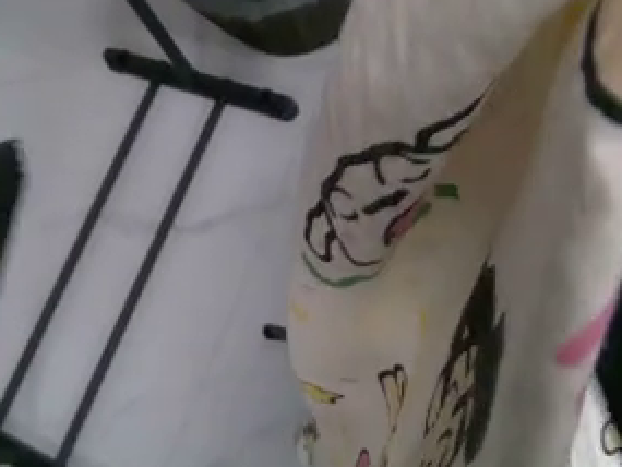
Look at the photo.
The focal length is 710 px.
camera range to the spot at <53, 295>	1.223m
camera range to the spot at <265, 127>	1.243m
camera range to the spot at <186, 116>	1.279m
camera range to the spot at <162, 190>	1.246m
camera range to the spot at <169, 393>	1.137m
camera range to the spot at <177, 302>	1.182m
